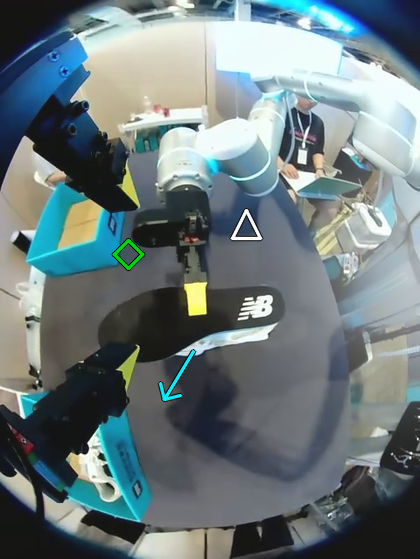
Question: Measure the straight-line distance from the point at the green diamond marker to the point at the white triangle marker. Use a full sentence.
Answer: Going straight from the point at the green diamond marker to the point at the white triangle marker covers 38.8 cm.

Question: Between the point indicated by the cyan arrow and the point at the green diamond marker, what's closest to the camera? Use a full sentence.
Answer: Measured from the camera, the closer of the point indicated by the cyan arrow and the point at the green diamond marker is the point indicated by the cyan arrow.

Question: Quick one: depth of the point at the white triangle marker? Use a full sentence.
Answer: Relative to the camera, the point at the white triangle marker sits at a depth of 57.6 cm.

